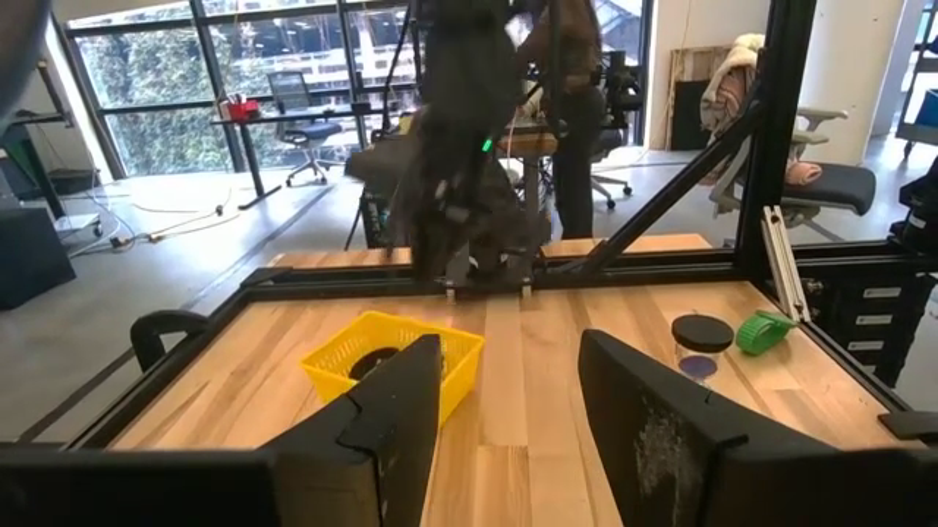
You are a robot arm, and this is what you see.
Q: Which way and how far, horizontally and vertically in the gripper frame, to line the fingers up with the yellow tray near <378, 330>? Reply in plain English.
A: In the end effector's frame, pointing the fingers straight at the yellow tray near <378, 330> calls for a shift of 117 millimeters left and 193 millimeters down.
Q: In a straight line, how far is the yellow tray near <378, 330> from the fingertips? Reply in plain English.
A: The distance separating the yellow tray near <378, 330> from the fingertips is 443 millimeters.
